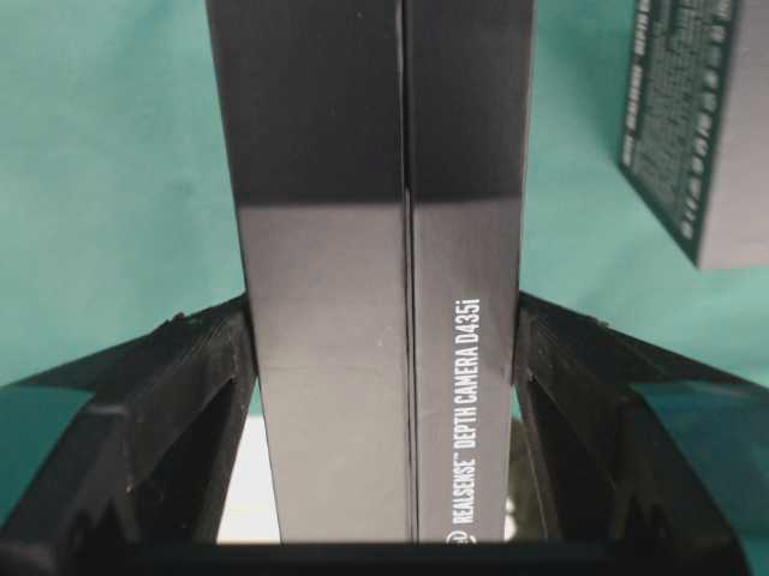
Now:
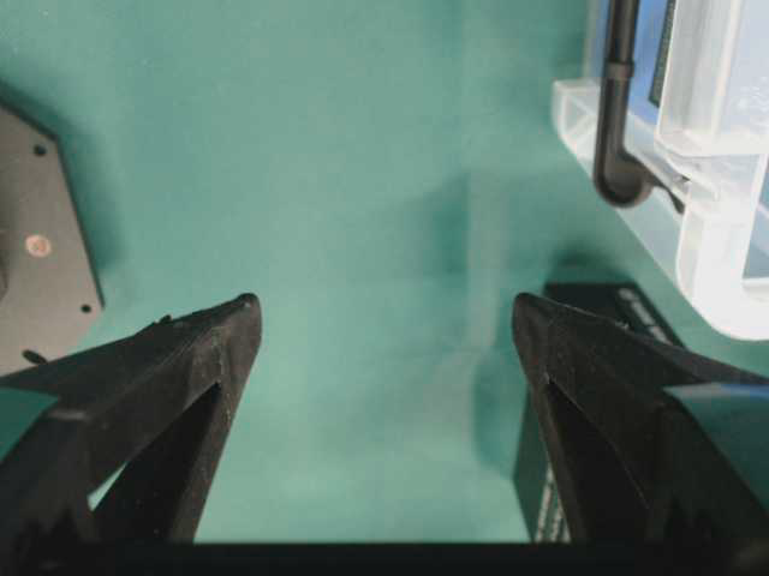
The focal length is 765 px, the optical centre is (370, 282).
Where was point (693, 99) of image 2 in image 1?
out of view
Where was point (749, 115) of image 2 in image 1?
out of view
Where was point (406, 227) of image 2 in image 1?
out of view
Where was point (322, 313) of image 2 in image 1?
out of view
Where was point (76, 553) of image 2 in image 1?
on the gripper
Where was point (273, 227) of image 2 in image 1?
out of view
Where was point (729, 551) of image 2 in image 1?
on the gripper
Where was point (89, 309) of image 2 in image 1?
out of view
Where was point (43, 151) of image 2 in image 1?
out of view
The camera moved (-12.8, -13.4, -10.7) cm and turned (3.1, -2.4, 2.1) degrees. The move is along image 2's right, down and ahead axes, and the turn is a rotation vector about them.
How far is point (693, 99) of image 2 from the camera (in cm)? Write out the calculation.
Same point in image 1: out of view, so can't triangulate
Depth ≈ 19.4 cm
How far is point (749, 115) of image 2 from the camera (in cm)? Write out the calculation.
Same point in image 1: out of view, so can't triangulate
Depth ≈ 19.3 cm
